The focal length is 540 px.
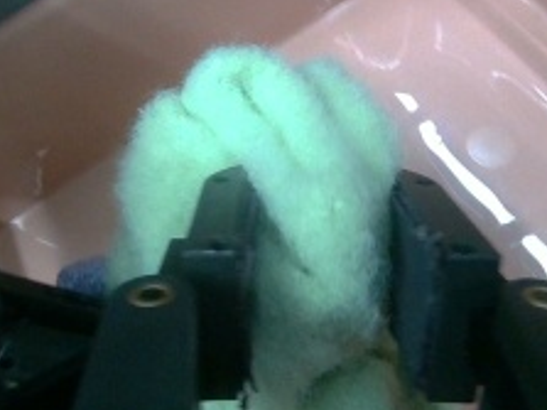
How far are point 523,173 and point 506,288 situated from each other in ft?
0.415

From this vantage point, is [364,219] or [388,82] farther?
[388,82]

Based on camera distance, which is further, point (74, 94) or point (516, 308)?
point (74, 94)

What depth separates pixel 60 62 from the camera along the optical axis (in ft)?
0.574

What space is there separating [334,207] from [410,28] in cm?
15.1

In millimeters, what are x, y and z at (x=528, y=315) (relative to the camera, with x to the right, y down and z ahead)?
(32, 14, 67)

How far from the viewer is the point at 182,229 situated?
91 mm

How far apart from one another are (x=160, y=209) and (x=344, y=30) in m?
0.154

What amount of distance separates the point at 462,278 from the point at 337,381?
1.10 inches

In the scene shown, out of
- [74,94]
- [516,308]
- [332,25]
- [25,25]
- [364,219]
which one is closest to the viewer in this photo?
[516,308]

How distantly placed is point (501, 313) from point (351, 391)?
0.029 m

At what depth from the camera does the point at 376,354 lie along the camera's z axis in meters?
0.090

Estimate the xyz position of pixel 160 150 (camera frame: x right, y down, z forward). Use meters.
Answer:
(-0.020, -0.009, 0.092)

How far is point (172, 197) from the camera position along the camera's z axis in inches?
3.58

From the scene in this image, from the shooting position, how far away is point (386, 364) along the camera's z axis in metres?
0.089

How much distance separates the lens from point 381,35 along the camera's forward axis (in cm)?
21.4

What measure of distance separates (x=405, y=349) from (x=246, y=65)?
0.173 ft

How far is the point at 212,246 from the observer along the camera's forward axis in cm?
7.3

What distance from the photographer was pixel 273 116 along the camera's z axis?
0.089 m

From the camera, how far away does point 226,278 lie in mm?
72

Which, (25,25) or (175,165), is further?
(25,25)

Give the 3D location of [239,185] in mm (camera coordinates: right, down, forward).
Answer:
(-6, -3, 87)

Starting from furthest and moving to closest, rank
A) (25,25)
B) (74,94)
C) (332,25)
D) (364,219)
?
(332,25), (74,94), (25,25), (364,219)
